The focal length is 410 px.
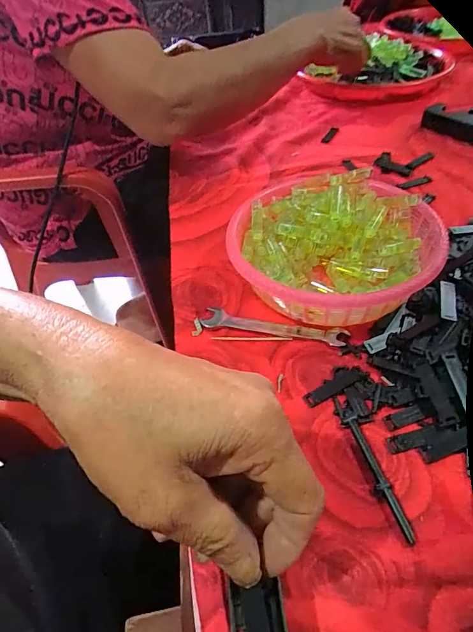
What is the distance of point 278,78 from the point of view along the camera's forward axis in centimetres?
50.5

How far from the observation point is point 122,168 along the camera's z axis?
63.6cm

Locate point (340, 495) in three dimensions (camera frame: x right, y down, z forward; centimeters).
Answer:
(6.1, 10.5, 23.7)

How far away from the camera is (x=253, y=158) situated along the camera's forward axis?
1.738 feet

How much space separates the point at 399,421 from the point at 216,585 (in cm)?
14.8

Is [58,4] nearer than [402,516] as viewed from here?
No

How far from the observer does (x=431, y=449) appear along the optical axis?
0.25 meters

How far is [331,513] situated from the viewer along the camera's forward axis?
0.23 metres

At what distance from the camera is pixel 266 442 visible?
6.05 inches

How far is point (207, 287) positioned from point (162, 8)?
2.23 m

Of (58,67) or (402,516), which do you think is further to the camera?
(58,67)

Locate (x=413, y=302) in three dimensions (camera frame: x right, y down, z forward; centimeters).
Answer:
(14.1, -1.0, 32.3)

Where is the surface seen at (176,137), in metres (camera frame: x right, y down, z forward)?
(-0.067, -0.201, 0.456)

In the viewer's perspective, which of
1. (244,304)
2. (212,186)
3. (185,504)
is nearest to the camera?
(185,504)

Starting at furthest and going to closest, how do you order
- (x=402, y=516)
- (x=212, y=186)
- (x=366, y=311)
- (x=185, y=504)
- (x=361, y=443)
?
(x=212, y=186)
(x=366, y=311)
(x=361, y=443)
(x=402, y=516)
(x=185, y=504)

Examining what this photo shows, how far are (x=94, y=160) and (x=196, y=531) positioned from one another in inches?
22.31

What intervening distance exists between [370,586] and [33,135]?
0.61 m

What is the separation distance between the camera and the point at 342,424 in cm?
26.6

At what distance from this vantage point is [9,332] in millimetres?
161

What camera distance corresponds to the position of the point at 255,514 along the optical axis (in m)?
0.19

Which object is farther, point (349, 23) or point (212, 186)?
point (349, 23)

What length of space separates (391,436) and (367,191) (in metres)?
0.22

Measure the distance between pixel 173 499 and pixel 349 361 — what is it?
0.19 metres
